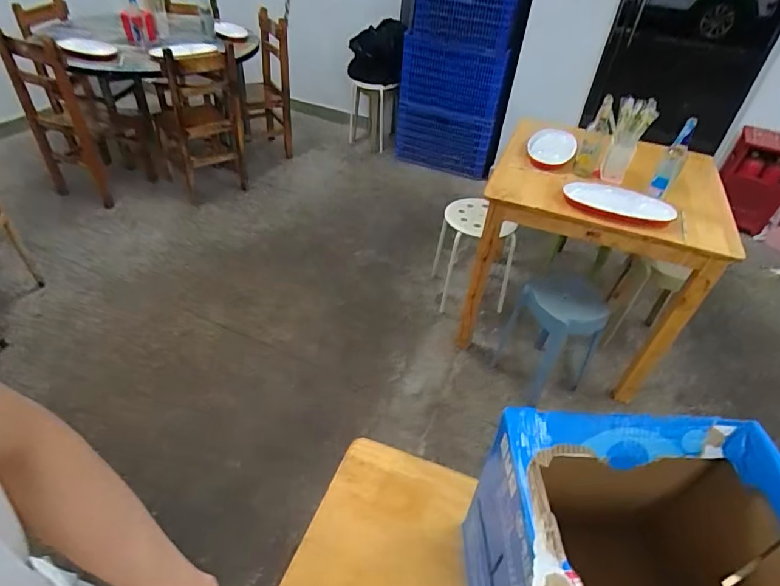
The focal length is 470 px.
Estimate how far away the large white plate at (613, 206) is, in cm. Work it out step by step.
Edges: (562, 189), (678, 217)
True size ≈ 36.5 cm
Size in pixels = sqrt((678 - 562)^2 + (217 - 189)^2) = 119 px
Distance from the camera = focal length * true size / size in pixels = 470 * 36.5 / 119 = 144.2 cm
